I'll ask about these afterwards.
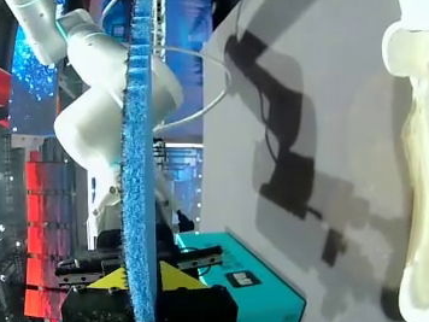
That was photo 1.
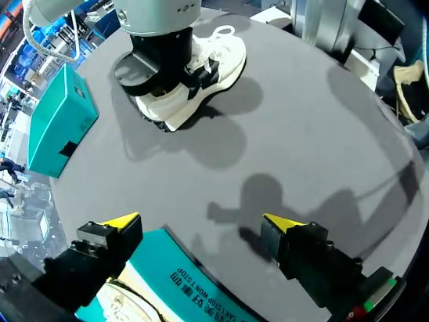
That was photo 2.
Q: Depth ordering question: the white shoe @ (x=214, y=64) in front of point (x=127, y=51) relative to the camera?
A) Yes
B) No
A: A
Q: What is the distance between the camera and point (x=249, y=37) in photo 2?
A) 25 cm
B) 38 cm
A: B
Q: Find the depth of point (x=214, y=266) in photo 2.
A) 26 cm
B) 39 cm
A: A
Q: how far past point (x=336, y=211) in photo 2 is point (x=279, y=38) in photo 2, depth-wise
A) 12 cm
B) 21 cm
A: A
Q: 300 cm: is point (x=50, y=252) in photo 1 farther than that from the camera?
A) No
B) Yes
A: B
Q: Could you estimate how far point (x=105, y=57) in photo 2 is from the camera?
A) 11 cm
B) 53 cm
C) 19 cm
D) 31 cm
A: B
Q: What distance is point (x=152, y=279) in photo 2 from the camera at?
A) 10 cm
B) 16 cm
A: B
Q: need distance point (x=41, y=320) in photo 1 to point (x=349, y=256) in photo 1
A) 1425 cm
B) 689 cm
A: B
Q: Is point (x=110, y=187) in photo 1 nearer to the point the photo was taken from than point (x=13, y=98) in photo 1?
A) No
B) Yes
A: B
